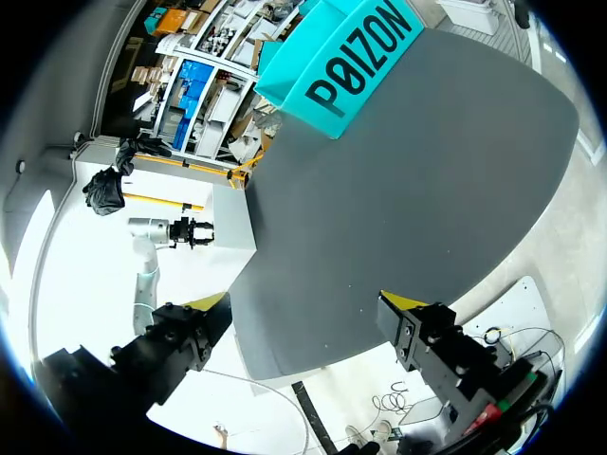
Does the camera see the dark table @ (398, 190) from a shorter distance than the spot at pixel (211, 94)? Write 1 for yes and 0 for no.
1
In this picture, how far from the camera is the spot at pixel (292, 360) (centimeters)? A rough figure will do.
44 cm
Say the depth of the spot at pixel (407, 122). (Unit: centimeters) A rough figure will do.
29 cm
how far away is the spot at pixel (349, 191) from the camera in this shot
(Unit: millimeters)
376 mm
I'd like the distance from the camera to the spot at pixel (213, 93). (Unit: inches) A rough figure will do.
69 in
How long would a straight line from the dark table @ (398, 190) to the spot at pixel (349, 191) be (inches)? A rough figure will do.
4 in
